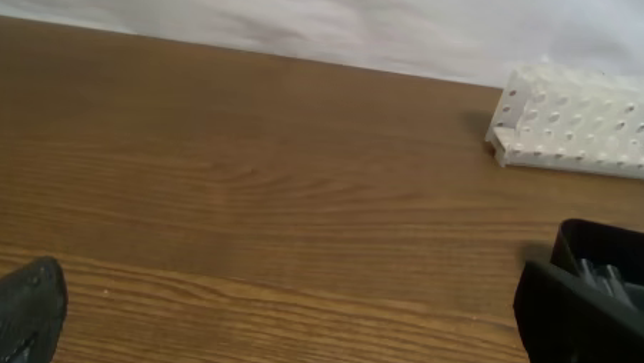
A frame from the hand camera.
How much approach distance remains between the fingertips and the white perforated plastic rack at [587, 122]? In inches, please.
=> 12.9 inches
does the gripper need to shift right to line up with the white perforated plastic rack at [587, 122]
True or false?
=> true
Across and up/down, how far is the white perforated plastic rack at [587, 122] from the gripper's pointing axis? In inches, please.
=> 10.9 inches right; 4.9 inches down
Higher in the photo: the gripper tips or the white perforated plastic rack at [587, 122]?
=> the white perforated plastic rack at [587, 122]
